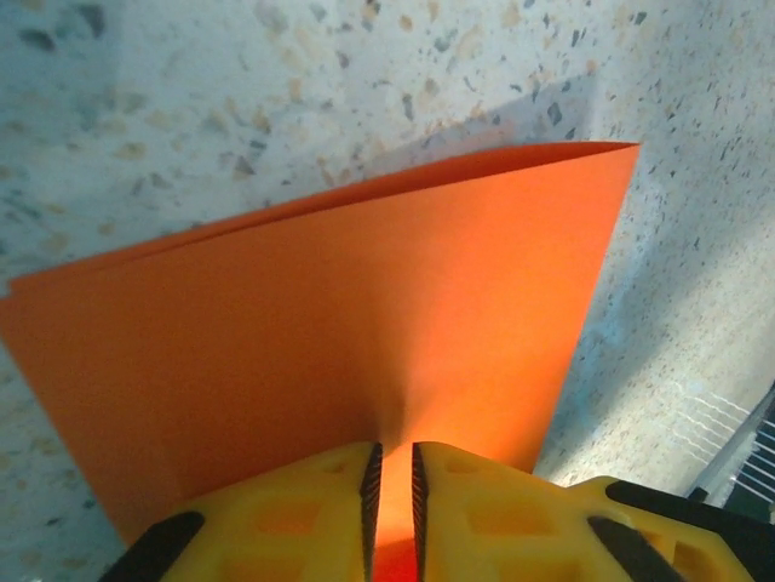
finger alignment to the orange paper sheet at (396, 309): 0.0 centimetres to the right; 3.5 centimetres up
